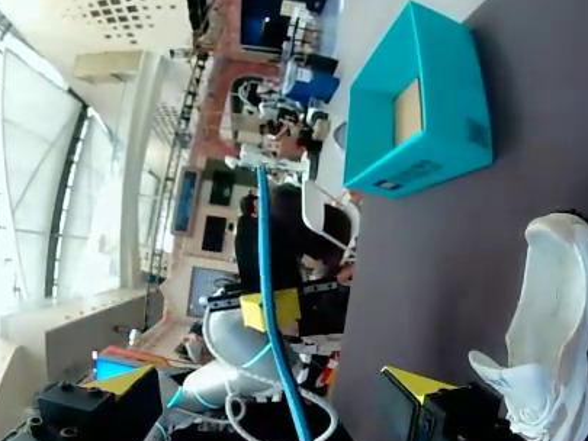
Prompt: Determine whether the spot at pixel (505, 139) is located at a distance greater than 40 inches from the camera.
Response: No.

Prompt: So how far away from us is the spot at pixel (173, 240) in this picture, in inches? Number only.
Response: 294.3

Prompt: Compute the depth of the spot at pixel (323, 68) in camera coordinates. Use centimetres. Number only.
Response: 458.6

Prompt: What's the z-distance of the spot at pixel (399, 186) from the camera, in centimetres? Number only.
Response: 63.6

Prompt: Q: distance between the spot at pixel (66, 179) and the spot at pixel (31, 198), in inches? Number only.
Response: 49.1

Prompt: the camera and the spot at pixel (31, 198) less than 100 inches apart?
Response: No.

